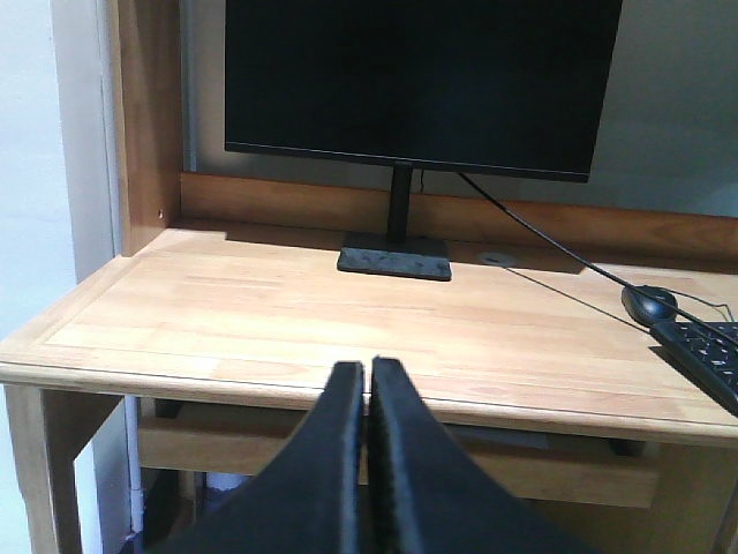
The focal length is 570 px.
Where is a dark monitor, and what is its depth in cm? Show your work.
Position in the image: (421, 81)
Edges: (225, 139), (595, 139)
Size in pixels = 595 - 225 = 370 px
Physical size ≈ 54.5 cm
Depth = focal length × physical size / size in pixels = 570 × 54.5 / 370 = 84.0 cm
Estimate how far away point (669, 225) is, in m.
1.043
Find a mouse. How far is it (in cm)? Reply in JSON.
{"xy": [648, 302], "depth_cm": 76.8}
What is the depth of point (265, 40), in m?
0.802
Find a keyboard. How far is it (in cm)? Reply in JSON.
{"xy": [703, 352], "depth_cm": 63.9}
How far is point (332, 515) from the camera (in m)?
0.065
